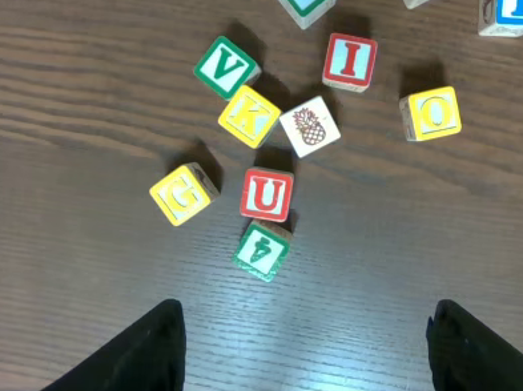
So is the yellow-faced cube @ (249, 119) left of the fingers, or right of them?
Answer: For the yellow-faced cube @ (249, 119), it's left.
Relative to my fingertips, how far to the side is the yellow cube @ (184, 192), in m?
Answer: Should be 0.077 meters to the left.
how much to nudge the hand left or right for the pineapple-picture cube @ (308, 123)
Answer in m.
Answer: About 0.003 meters to the right.
Along the gripper's axis, how far is the yellow cube @ (184, 192) ahead of the jaws, in m?
Answer: 0.174 meters.
In gripper-forward terms, how far away is the pineapple-picture cube @ (308, 123) from the tips, in m?
Answer: Around 0.189 meters to go.
How far does the hand need to go straight ahead to be even with the yellow-faced cube @ (249, 119), in m?
Answer: 0.191 meters more.
